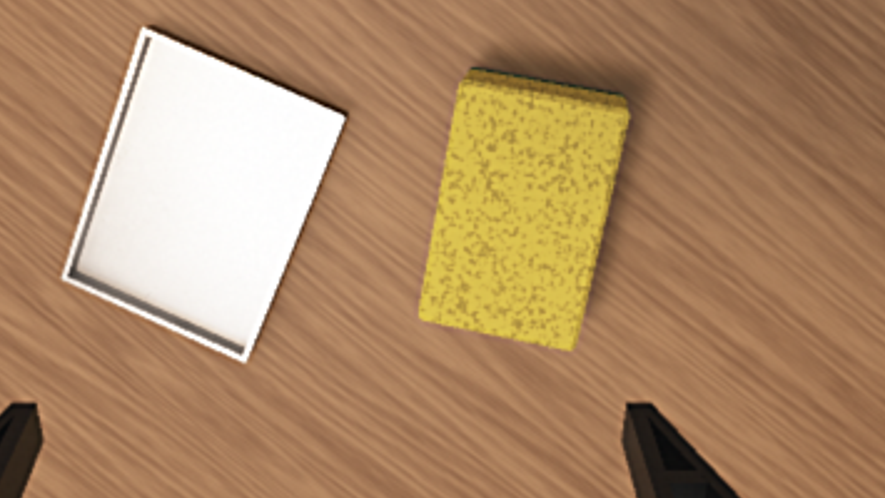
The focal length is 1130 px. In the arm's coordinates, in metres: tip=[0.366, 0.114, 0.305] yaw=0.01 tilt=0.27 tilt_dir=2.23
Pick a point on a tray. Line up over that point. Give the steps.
Tray: at (200, 192)
Spot straight below the gripper: (476, 122)
Error right in the image ≈ -0.124 m
Error up in the image ≈ -0.042 m
Image right, in the arm's axes = (cos(yaw), sin(yaw)) = (cos(0.01), sin(0.01)) = (1.000, 0.010)
Image up, in the arm's axes = (-sin(yaw), cos(yaw)) = (-0.010, 1.000)
Move = error right · image right + error up · image up = -0.124 · (1.000, 0.010) + (-0.042) · (-0.010, 1.000) = (-0.124, -0.043) m
Goal = tip + move = (0.366, 0.114) + (-0.124, -0.043) = (0.242, 0.071) m
Length of the move = √((-0.124)² + (-0.043)²) = 0.131 m
Lined up already (within 0.02 m)? 0.131 ≥ 0.02, so no
